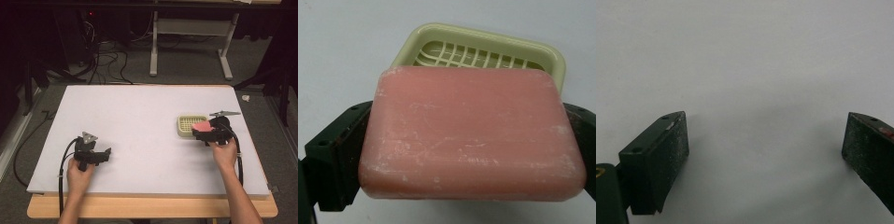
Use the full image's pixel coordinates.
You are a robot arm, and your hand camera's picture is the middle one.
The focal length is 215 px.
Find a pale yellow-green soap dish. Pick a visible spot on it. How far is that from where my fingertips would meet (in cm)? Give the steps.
Where the fingertips would meet: at (463, 118), depth ≈ 11.2 cm
Pale yellow-green soap dish: at (554, 61), depth ≈ 15.0 cm
Forward = object depth - fingertip depth = 15.0 - 11.2 = 3.8 cm
Right of the fingertips ≈ 6.7 cm
Down from the fingertips ≈ -3.7 cm
Total distance = √(forward² + right² + down²) = √(3.8² + 6.7² + (-3.7)²) = 8.5 cm
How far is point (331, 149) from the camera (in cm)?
6.3
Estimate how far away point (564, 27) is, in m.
0.20
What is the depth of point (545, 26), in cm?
20.7
